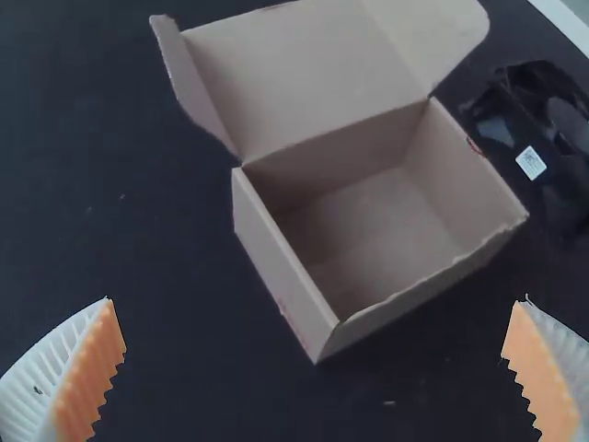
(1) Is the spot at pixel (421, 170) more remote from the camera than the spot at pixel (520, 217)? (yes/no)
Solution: Yes
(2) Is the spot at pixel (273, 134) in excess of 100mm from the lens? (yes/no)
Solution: Yes
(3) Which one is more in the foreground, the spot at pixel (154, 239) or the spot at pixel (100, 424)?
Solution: The spot at pixel (100, 424)
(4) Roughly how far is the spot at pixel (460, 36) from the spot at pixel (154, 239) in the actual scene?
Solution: 295mm
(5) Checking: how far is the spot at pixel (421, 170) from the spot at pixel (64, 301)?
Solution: 327mm
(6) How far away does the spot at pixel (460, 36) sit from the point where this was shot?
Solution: 360mm
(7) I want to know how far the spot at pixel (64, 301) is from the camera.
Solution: 355mm
